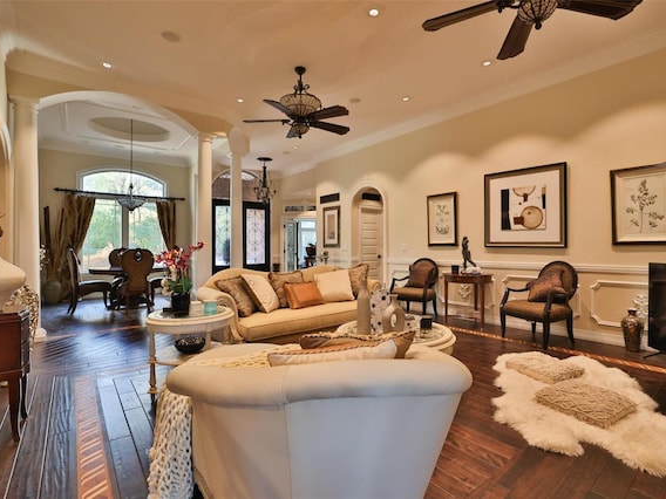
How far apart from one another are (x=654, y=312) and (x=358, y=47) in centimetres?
397

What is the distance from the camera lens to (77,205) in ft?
25.9

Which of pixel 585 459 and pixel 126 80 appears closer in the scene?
pixel 585 459

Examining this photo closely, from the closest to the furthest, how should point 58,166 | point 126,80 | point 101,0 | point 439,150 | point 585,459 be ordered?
1. point 585,459
2. point 101,0
3. point 126,80
4. point 439,150
5. point 58,166

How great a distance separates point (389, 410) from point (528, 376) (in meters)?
2.50

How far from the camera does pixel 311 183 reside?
931cm

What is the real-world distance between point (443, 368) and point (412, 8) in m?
3.29

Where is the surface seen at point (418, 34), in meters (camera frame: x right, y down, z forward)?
(0.86, -2.16, 3.56)

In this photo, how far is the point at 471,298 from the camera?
5249 mm

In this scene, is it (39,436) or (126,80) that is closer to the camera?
(39,436)

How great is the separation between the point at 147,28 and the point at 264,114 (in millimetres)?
2314

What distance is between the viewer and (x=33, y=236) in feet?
14.3

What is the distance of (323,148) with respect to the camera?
7.84m

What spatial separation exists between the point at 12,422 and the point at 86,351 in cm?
199

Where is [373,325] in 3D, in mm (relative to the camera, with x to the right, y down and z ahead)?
(307, 566, 2673)

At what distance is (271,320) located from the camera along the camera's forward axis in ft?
11.1

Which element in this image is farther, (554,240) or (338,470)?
(554,240)

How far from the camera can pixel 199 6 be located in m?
3.20

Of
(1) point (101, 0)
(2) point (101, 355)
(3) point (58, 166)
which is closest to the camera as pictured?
(1) point (101, 0)

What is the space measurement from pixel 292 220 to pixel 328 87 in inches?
244

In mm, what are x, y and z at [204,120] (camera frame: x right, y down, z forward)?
(-1883, -1912, 5373)

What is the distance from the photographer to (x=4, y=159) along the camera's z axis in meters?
3.99

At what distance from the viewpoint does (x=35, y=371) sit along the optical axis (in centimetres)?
339
